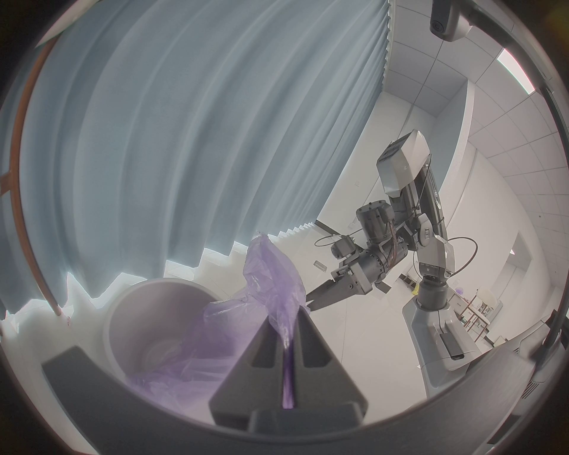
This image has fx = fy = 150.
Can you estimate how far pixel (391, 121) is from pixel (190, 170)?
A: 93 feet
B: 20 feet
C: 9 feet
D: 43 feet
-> C: 9 feet
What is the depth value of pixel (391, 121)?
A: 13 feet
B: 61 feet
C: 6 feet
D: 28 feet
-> C: 6 feet
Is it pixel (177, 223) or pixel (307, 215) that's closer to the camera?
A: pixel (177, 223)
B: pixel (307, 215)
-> A: pixel (177, 223)
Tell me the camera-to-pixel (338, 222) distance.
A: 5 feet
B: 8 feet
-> B: 8 feet
